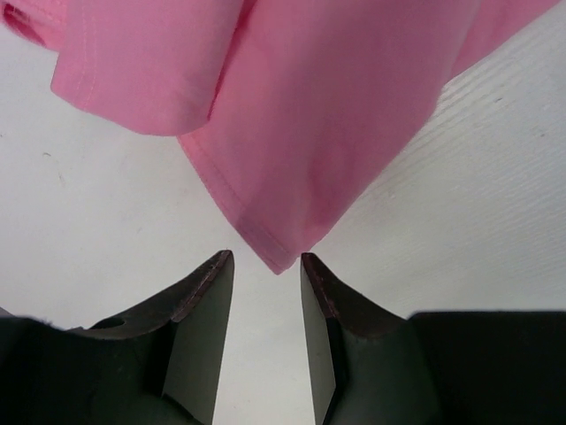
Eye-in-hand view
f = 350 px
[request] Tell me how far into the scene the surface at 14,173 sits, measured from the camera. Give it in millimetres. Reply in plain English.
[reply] From the lens, the surface at 14,173 is about 215 millimetres away.
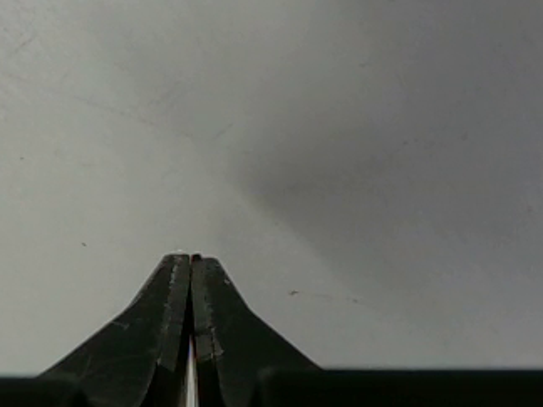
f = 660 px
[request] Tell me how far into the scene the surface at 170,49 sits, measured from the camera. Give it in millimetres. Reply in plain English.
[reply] From the lens, the surface at 170,49 is about 150 millimetres away.
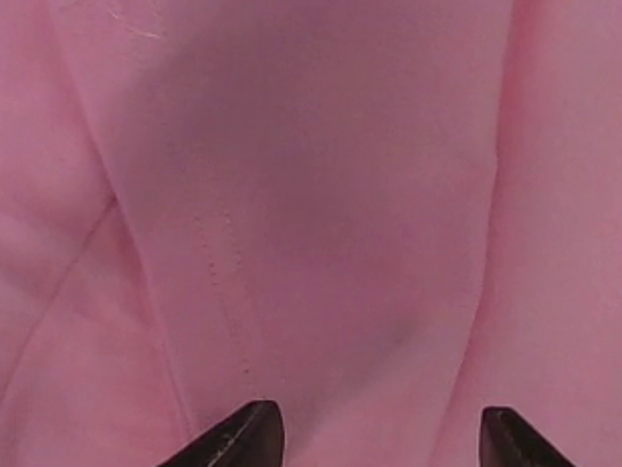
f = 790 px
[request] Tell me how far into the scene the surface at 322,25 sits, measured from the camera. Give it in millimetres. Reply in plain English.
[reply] From the lens, the surface at 322,25 is about 172 millimetres away.
